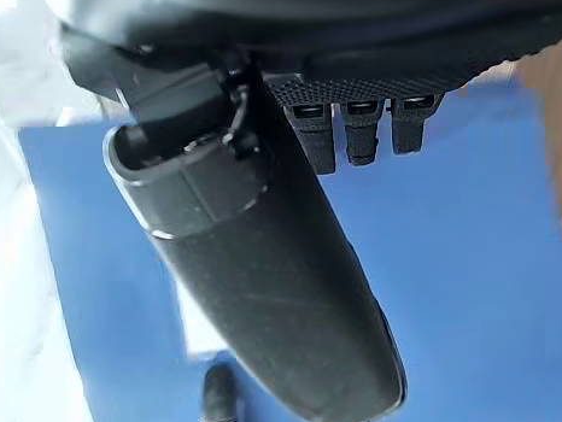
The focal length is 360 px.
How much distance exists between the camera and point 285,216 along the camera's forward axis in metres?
0.06

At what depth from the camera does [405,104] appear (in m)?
0.10

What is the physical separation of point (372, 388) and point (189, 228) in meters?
0.06

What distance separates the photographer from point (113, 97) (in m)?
0.06

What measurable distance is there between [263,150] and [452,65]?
3.7 cm

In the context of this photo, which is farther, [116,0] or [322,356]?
[322,356]

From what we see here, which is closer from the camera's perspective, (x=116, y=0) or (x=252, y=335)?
(x=116, y=0)

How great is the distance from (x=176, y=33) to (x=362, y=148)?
12.3 cm

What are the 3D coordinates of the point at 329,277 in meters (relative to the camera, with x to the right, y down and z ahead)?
(0.009, 0.013, 0.070)

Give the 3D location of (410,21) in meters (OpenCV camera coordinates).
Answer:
(0.018, -0.026, 0.048)

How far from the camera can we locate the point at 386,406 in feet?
0.29

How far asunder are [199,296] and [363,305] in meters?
0.03

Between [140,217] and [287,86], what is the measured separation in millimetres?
36

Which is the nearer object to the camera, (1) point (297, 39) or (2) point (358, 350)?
(1) point (297, 39)

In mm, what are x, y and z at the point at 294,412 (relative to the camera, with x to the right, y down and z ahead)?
(3, 47, 87)

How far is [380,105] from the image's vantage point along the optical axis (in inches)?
4.93

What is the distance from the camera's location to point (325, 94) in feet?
0.24

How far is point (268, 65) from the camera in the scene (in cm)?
6.0

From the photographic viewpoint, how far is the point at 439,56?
0.06m

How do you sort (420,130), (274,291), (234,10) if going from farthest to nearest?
(420,130), (274,291), (234,10)

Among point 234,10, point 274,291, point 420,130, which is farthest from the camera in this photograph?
point 420,130

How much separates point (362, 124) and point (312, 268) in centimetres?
9.1

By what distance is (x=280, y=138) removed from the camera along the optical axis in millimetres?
62
